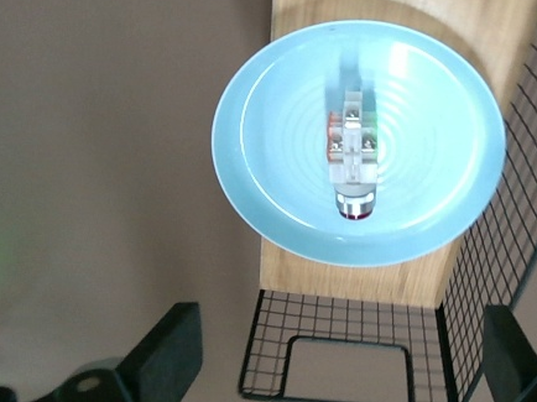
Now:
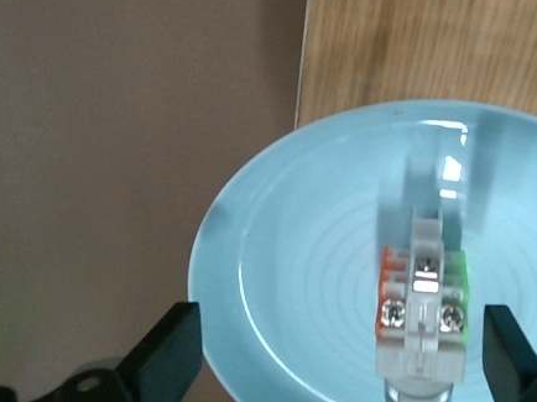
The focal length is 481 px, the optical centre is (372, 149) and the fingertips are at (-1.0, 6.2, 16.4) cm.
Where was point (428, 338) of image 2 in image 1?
[356, 155]
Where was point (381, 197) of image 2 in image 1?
[326, 82]
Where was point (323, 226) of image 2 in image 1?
[291, 103]
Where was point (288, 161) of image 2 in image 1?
[268, 62]
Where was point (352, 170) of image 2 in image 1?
[307, 66]
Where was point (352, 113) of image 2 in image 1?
[305, 30]
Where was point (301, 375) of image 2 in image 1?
[282, 204]
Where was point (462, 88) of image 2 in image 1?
[369, 14]
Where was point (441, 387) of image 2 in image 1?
[368, 190]
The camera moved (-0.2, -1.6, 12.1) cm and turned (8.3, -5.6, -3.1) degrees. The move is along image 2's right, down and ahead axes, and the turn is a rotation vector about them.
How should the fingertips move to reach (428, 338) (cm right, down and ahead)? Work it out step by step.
Match in image 1: (356, 155)
Lens distortion: small
Without the rotation = (356, 155) rotated by (-8.3, 5.6, 3.1) degrees = (401, 226)
Disparity in y = 226 - 338 = -112 px
Pixels from centre = 226 - 149 = 77 px
Depth = (focal length * move down - pixels from centre * move ahead) / disparity = (481 * (-1.6) - 77 * 12.1) / (-112) = (-769.6 - 931.7) / (-112) = -1701.3 / (-112) = 15.2 cm
Right of the camera = (x - centre x) * depth / focal length = (428 - 372) * 15.2 / 481 = 1.8 cm
Down from the camera = (y - centre y) * depth / focal length = (338 - 149) * 15.2 / 481 = 6.0 cm
From the fingertips = (right, down, depth) - fingertips = (1.8, 6.0, 15.2) - (-1.0, 6.2, 16.4) = (2.8, -0.2, -1.2) cm
Between the fingers? maybe
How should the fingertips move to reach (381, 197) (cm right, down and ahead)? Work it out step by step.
Match in image 1: (326, 82)
Lens distortion: small
Without the rotation = (326, 82) rotated by (-8.3, 5.6, 3.1) degrees = (375, 151)
Disparity in y = 151 - 197 = -46 px
Pixels from centre = 151 - 149 = 2 px
Depth = (focal length * move down - pixels from centre * move ahead) / disparity = (481 * (-1.6) - 2 * 12.1) / (-46) = (-769.6 - 24.2) / (-46) = -793.8 / (-46) = 17.3 cm
Right of the camera = (x - centre x) * depth / focal length = (381 - 372) * 17.3 / 481 = 0.3 cm
Down from the camera = (y - centre y) * depth / focal length = (197 - 149) * 17.3 / 481 = 1.7 cm
From the fingertips = (right, down, depth) - fingertips = (0.3, 1.7, 17.3) - (-1.0, 6.2, 16.4) = (1.3, -4.5, 0.9) cm
Between the fingers? no
